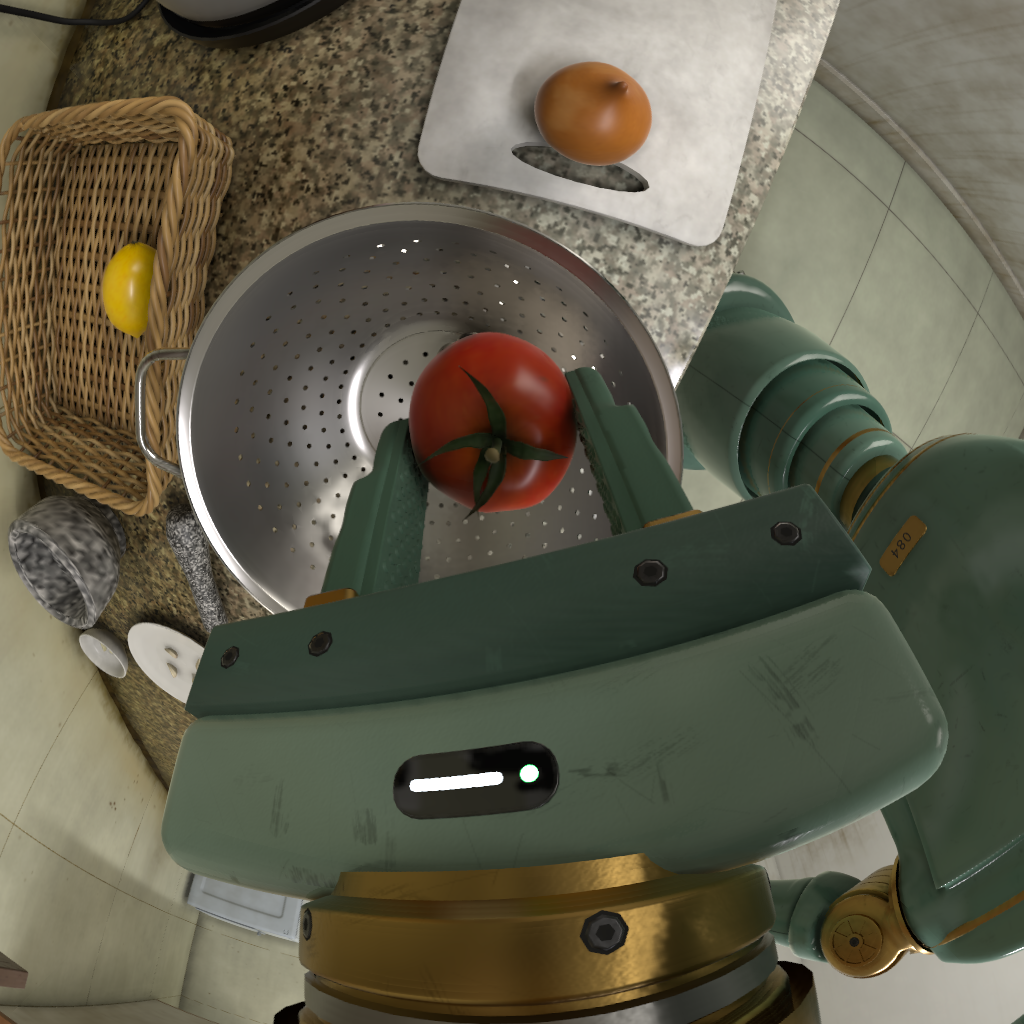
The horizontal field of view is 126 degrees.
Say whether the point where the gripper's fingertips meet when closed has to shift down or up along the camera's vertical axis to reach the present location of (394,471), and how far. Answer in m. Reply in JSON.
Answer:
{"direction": "down", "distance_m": 0.019}

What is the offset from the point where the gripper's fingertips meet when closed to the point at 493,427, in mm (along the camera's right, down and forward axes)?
(1, 8, -28)

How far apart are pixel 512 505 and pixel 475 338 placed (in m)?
0.050

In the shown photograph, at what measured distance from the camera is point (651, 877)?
33 mm

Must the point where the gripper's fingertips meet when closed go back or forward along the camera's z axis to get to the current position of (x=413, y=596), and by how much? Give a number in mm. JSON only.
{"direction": "back", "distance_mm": 81}

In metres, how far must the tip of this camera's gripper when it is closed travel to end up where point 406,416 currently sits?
0.155

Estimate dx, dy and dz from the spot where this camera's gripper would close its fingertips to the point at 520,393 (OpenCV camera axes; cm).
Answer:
(0.8, -0.1, -3.1)

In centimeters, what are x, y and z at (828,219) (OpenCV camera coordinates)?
(86.2, -79.7, 87.9)

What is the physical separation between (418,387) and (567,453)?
0.047 meters

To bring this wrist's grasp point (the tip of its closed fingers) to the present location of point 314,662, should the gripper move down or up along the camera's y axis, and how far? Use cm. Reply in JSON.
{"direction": "down", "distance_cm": 5.3}

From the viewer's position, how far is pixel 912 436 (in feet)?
3.987

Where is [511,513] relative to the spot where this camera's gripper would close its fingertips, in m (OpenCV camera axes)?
(0.006, 0.031, 0.155)

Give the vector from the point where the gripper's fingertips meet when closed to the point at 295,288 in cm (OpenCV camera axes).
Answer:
(-9.4, -7.3, 3.2)

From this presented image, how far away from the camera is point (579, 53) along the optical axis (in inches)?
6.80

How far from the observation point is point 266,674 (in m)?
0.064

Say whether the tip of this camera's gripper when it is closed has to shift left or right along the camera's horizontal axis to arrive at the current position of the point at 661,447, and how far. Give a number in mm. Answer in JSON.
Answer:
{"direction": "right", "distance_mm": 72}

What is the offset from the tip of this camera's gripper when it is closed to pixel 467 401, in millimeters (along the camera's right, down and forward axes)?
(-6, 2, -31)

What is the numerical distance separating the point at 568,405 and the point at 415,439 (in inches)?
1.76

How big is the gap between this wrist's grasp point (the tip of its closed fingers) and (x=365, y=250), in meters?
0.107

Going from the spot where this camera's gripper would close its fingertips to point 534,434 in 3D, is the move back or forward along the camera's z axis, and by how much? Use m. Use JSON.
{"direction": "back", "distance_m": 0.026}
